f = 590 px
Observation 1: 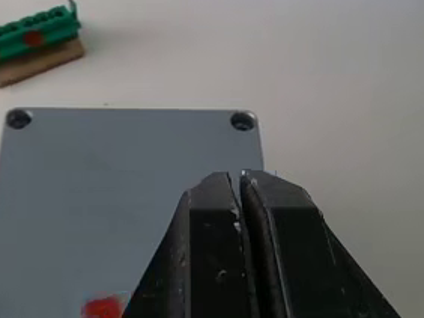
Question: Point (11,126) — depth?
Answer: 17.6 cm

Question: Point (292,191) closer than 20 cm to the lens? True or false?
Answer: true

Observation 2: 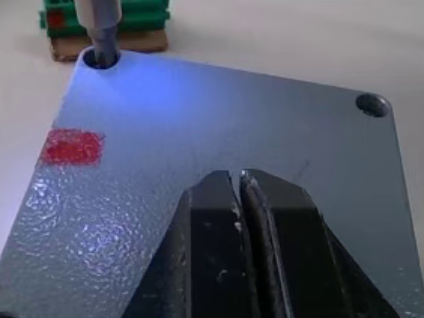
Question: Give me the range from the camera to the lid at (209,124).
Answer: 12.4 cm

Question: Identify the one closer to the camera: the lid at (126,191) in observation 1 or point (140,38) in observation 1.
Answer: the lid at (126,191) in observation 1

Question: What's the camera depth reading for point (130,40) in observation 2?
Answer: 22.3 cm

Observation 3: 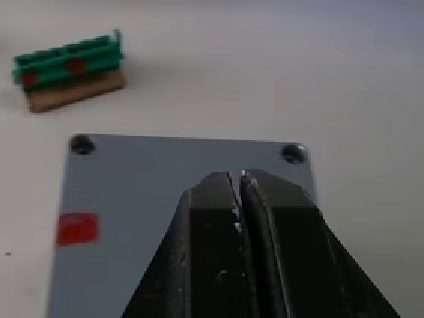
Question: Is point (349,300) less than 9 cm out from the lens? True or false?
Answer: true

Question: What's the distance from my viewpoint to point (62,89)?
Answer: 25.4 cm

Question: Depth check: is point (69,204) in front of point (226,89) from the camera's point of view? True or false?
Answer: true

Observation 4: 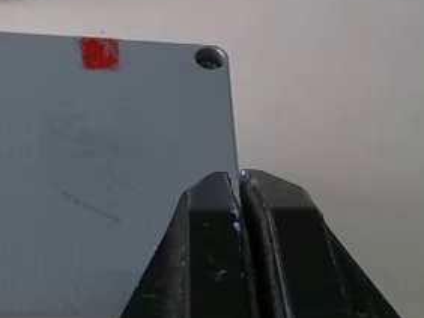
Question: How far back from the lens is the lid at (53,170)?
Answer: 12.5 cm

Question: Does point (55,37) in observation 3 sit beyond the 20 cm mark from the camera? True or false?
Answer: true

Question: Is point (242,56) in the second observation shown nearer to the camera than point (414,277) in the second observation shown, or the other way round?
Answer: point (414,277) in the second observation shown

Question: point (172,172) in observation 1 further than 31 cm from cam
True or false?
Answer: false

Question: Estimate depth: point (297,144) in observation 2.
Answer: 12.4 cm

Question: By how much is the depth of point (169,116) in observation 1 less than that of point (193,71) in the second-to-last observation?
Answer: 9.5 cm

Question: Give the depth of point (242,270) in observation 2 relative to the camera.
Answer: 7.4 cm

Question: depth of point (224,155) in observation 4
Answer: 13.4 cm

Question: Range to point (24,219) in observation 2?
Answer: 10.3 cm

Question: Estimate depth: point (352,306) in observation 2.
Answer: 6.8 cm

